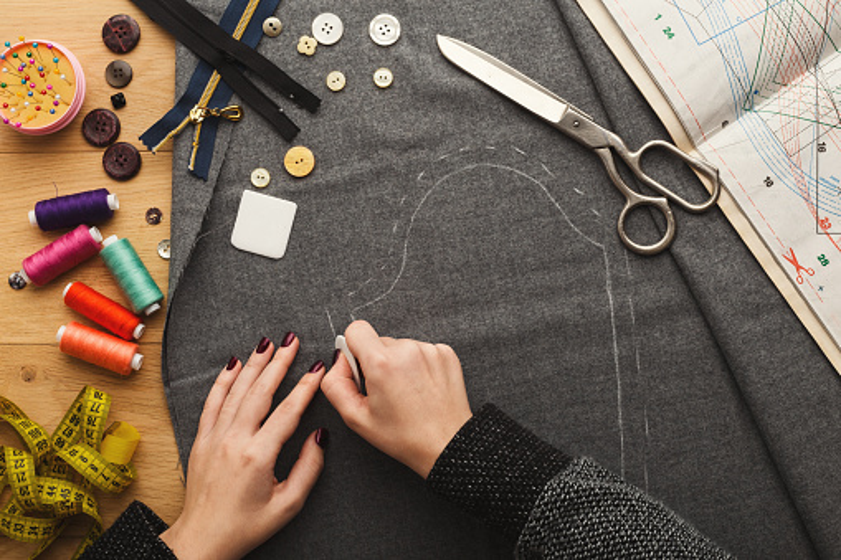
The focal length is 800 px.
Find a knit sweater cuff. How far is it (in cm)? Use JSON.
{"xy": [496, 469], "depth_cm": 50.5}
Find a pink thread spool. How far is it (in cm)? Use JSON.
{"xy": [61, 255], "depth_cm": 59.4}
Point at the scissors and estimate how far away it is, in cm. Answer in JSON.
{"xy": [587, 137], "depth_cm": 58.4}
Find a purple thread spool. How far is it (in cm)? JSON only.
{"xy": [75, 210], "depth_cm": 59.7}
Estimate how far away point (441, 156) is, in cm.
59.5
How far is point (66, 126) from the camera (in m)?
0.617
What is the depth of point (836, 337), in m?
0.567
